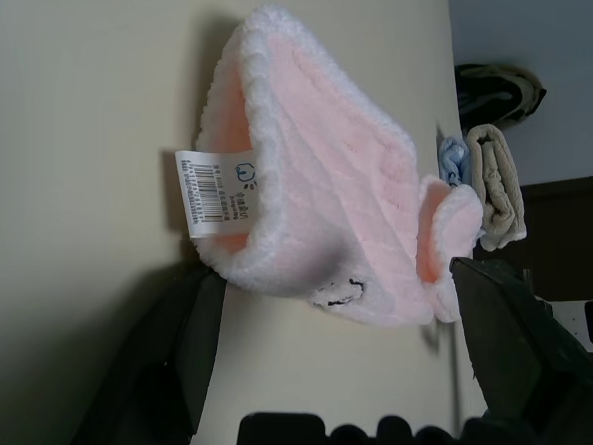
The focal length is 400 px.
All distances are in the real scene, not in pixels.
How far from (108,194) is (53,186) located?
13 mm

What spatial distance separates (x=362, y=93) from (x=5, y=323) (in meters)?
0.158

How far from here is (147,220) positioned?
0.104 m

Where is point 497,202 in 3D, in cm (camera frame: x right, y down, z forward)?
(26.6, -2.6, 51.5)

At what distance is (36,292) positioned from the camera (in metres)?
0.079

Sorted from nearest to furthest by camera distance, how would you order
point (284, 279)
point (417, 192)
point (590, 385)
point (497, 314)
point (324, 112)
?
point (590, 385), point (497, 314), point (284, 279), point (324, 112), point (417, 192)

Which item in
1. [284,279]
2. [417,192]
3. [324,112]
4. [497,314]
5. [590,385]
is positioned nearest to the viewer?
[590,385]

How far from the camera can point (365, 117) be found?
0.609ft

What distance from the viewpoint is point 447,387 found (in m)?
0.449

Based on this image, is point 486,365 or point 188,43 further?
point 188,43

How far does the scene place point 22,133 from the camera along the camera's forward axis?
0.080 metres

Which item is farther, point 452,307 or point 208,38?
point 452,307

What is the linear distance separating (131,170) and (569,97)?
8.664 ft

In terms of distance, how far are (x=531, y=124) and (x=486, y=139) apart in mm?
2038

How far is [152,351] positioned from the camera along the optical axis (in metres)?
0.074

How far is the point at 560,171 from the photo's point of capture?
215.7cm

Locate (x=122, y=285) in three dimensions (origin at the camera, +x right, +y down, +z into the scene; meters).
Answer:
(-0.042, 0.015, 0.096)

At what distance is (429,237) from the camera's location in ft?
0.937

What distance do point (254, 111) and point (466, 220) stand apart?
0.258m

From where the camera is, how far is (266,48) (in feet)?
0.409

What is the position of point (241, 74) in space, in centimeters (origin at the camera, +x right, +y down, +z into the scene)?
(-1.6, -4.4, 11.8)

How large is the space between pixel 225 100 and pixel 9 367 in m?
0.087

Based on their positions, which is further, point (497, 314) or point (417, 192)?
point (417, 192)
